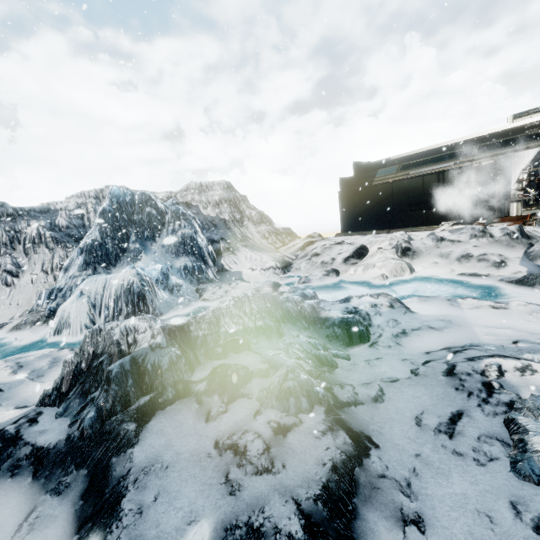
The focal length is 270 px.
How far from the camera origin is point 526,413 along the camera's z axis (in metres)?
2.54

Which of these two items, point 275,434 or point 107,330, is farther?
point 107,330

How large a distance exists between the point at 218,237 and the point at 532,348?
12.6 m

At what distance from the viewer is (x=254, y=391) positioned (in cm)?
307

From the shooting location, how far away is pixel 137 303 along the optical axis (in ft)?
25.5

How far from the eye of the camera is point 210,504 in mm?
2035

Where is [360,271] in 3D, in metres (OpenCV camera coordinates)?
(3.26, 0.05, 9.70)

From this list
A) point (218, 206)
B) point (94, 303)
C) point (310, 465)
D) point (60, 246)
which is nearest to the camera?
point (310, 465)

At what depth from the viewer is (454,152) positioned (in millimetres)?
14102

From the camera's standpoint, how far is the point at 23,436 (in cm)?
313

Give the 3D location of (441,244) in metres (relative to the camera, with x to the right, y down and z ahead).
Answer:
(6.30, -0.94, 9.91)

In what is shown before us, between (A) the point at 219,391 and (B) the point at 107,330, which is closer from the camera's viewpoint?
(A) the point at 219,391

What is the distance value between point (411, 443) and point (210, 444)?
1893 mm

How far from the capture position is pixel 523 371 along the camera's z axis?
3039 mm

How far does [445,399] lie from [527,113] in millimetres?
19586

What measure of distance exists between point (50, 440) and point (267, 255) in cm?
1120

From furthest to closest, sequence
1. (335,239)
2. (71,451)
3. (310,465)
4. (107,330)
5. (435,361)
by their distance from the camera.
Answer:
1. (335,239)
2. (107,330)
3. (435,361)
4. (71,451)
5. (310,465)

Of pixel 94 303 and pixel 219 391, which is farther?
pixel 94 303

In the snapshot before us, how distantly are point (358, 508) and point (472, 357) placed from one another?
8.41 feet

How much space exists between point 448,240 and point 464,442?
9.20 meters

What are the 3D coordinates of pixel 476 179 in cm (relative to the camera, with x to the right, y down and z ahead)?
(960, -422, 1256)

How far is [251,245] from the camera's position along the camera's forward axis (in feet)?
51.5

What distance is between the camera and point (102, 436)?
9.18ft
